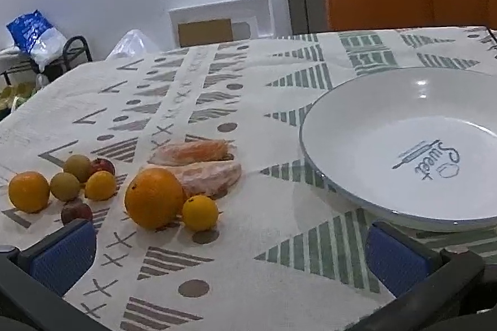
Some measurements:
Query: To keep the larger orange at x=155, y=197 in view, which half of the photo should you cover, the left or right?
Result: Right.
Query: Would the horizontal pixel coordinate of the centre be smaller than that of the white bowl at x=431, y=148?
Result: Yes.
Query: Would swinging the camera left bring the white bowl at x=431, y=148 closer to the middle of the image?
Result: No.
